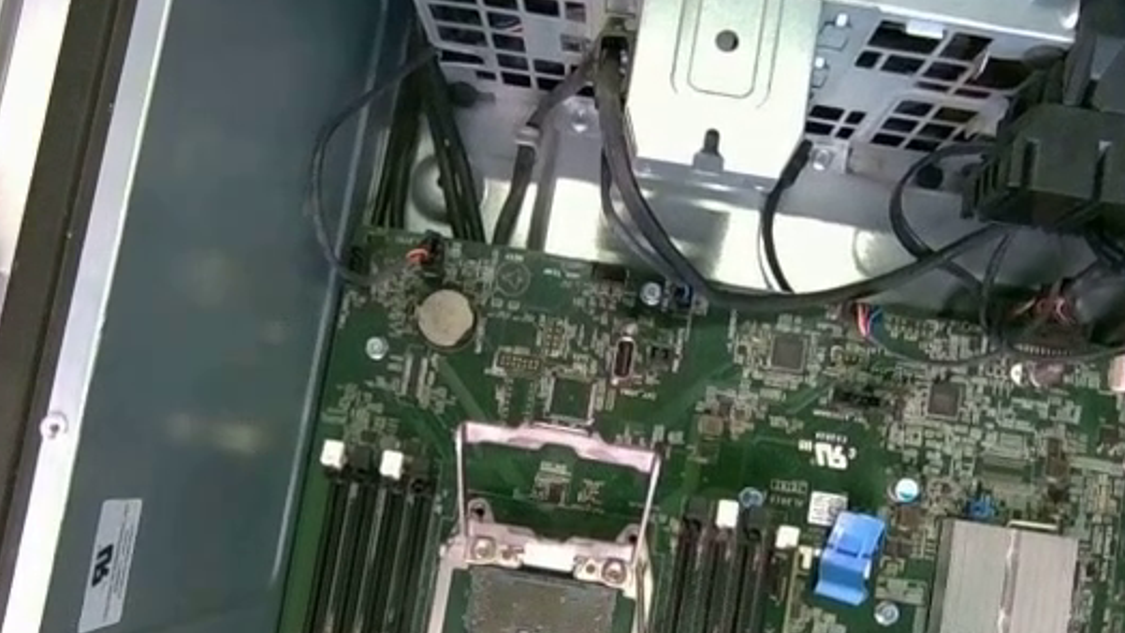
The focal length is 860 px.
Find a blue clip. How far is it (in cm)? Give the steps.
Pixel: (853, 539)
Endpoints: (837, 599), (861, 512)
Span in the image = √((861 - 837)² + (599 - 512)²) = 90 px
Actual span ≈ 3.1 cm
Depth = focal length × actual span / span in the image = 860 × 3.1 / 90 = 29.6 cm
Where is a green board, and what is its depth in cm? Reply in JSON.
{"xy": [782, 415], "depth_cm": 30.4}
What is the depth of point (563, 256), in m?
0.309
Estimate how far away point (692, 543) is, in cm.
29.7
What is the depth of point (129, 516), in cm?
19.3
